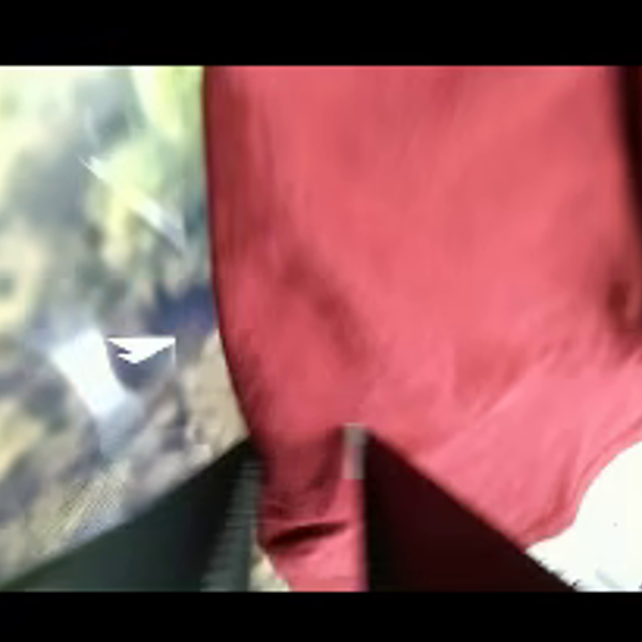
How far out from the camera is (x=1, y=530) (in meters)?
0.144

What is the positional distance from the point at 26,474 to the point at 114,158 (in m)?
0.064

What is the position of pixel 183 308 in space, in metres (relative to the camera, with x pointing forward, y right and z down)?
(0.144, -0.026, -0.002)

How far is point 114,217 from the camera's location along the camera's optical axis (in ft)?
0.408

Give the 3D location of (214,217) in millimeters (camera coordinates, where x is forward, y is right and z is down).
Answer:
(141, -20, -19)

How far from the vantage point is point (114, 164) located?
4.69 inches

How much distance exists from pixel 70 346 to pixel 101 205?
0.027 m

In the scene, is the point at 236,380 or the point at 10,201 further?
the point at 236,380

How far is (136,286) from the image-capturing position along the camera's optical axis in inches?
5.29

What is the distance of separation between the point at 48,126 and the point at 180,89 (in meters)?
0.022

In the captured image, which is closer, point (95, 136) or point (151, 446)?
point (95, 136)

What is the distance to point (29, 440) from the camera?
0.450 feet

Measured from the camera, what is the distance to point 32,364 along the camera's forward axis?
5.08 inches

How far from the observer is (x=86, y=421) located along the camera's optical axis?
143 mm

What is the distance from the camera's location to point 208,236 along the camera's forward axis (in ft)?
0.461

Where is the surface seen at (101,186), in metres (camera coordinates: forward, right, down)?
(0.120, -0.035, -0.021)

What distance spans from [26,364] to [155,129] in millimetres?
46

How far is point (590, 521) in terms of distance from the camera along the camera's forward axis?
41.0 centimetres

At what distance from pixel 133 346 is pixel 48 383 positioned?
17 millimetres

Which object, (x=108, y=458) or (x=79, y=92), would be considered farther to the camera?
(x=108, y=458)
